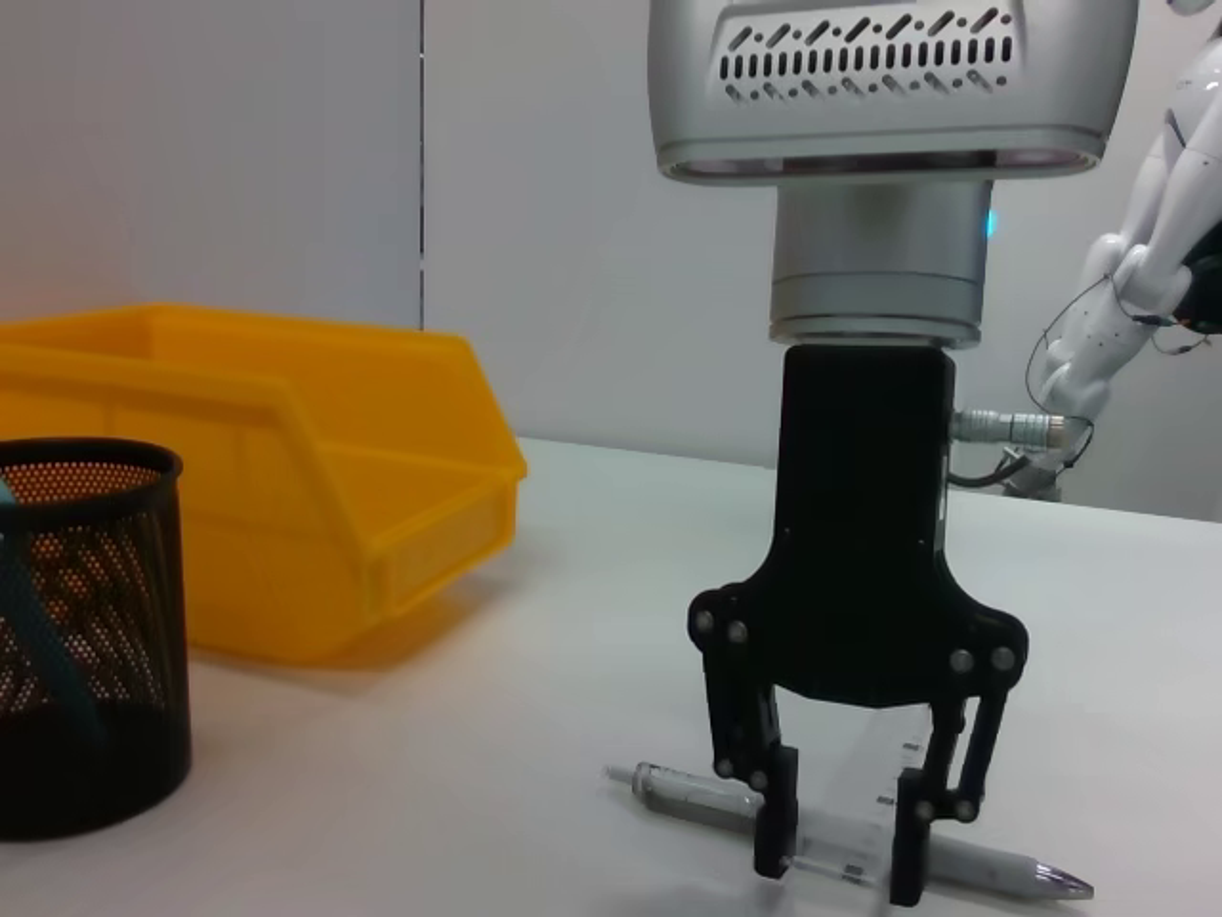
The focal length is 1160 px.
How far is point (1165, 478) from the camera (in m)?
2.430
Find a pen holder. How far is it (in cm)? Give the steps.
Pixel: (86, 652)
Edge pixels: (95, 438), (95, 830)
Size in pixels = 830 - 438 = 392 px
Physical size ≈ 12.8 cm
Distance = focal length · physical size / size in pixels = 1160 · 12.8 / 392 = 37.9 cm
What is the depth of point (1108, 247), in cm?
201.4
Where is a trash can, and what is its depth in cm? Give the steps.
Pixel: (96, 726)
Edge pixels: (95, 440), (95, 828)
Size in pixels = 828 - 440 = 388 px
Physical size ≈ 12.7 cm
Distance = focal length · physical size / size in pixels = 1160 · 12.7 / 388 = 38.0 cm
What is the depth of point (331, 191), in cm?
76.0
